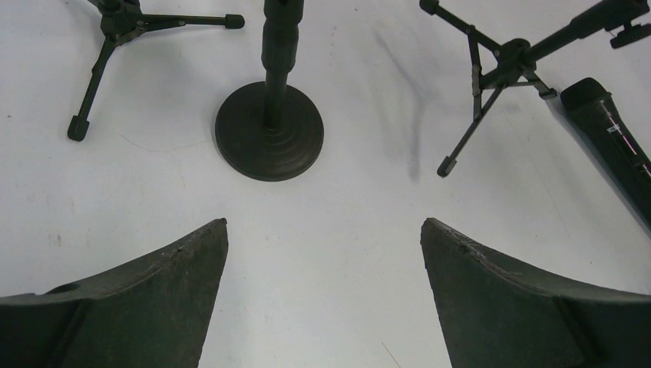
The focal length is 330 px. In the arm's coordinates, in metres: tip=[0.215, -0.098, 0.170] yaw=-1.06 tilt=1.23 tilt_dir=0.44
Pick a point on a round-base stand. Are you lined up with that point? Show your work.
Round-base stand: at (272, 155)
Going straight down, the gripper lands at: (290, 267)
Gap right in the picture ~ -0.023 m
Gap up in the picture ~ 0.106 m
Picture right, in the arm's axes = (cos(yaw), sin(yaw)) = (cos(-1.06), sin(-1.06)) = (0.489, -0.872)
Picture up, in the arm's axes = (-sin(yaw), cos(yaw)) = (0.872, 0.489)
Move = gap right * picture right + gap up * picture up = -0.023 * (0.489, -0.872) + 0.106 * (0.872, 0.489) = (0.081, 0.072) m
Goal = tip + move = (0.215, -0.098) + (0.081, 0.072) = (0.296, -0.026) m
Distance to move = sqrt(0.081**2 + 0.072**2) = 0.108 m
Lined up (within 0.02 m)? 0.108 >= 0.02, so no
